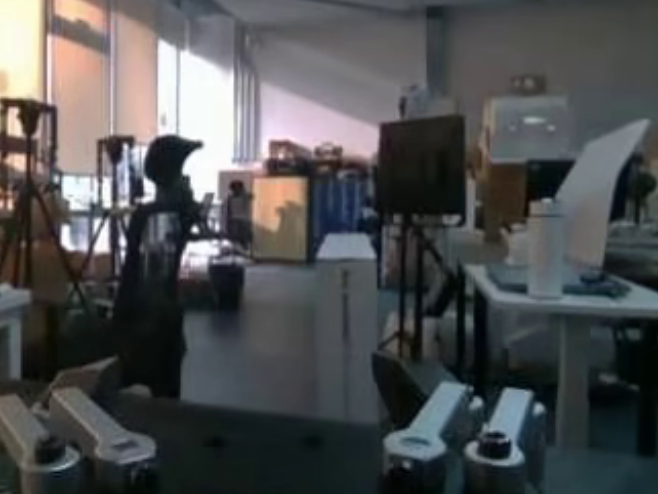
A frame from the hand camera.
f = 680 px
distance to the spot at (404, 44) minus distance to the spot at (234, 486) ... 7.37 m.
camera range to the spot at (271, 326) ... 4.81 m.
more distant: the spot at (351, 343) or the spot at (423, 33) ... The spot at (423, 33).
the spot at (552, 29) distance to camera ... 7.82 m.
the spot at (54, 349) distance from lens ... 1.99 m.
the spot at (423, 33)–the spot at (271, 326) distance ... 4.54 m.
the spot at (351, 343) distance from the spot at (234, 486) ... 0.80 m.
